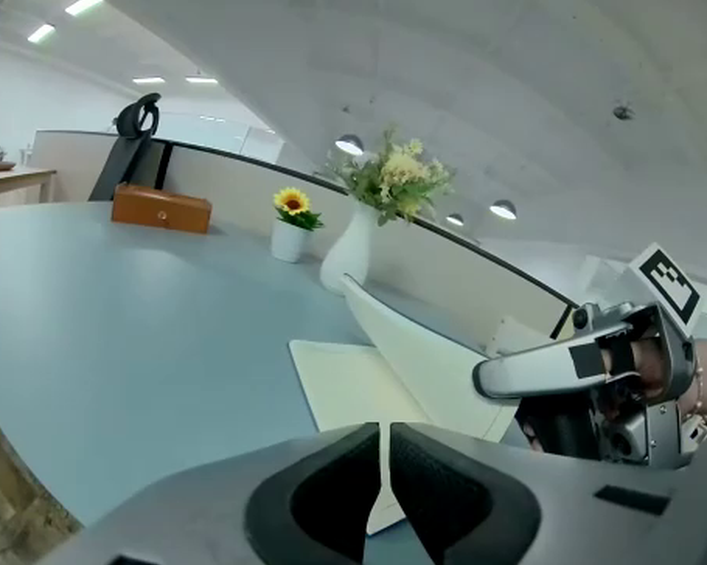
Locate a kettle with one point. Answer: not visible
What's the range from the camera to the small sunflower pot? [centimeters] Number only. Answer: 58.4
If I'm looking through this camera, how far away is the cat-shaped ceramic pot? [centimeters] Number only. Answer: cat-shaped ceramic pot not found
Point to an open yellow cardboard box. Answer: not found
